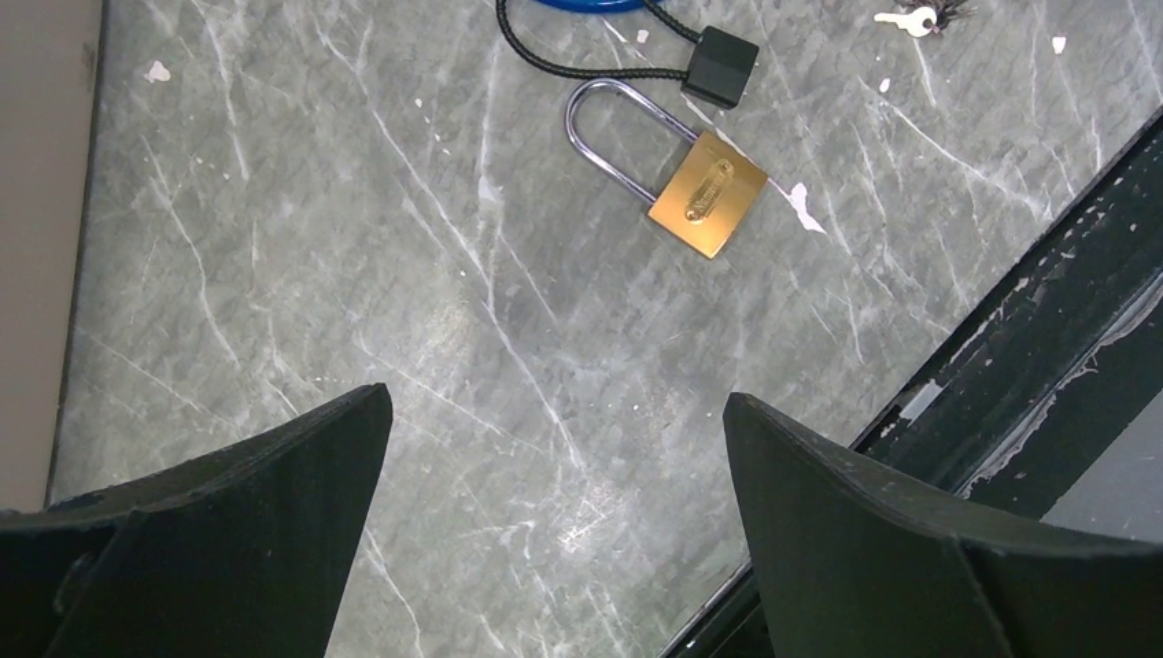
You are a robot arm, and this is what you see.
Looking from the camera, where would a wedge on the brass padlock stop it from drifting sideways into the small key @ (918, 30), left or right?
Right

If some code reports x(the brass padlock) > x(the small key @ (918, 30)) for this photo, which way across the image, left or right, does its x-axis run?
Left

